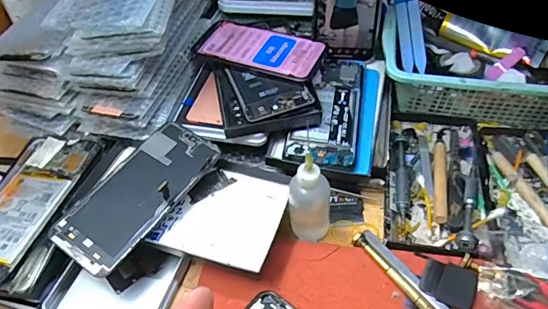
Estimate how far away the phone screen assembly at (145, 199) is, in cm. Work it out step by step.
Edge pixels: (72, 258), (196, 134)
Physical span ≈ 16.3 cm
Span in pixels = √((196 − 72)² + (258 − 134)²) = 175 px
Focal length ≈ 430 px
Depth = focal length × physical span ÷ span in pixels = 430 × 16.3 ÷ 175 = 40.1 cm
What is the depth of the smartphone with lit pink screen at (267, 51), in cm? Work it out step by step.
Edge pixels: (203, 36), (316, 65)
Physical span ≈ 13.2 cm
Span in pixels = √((316 − 203)² + (65 − 36)²) = 117 px
Depth = focal length × physical span ÷ span in pixels = 430 × 13.2 ÷ 117 = 48.5 cm
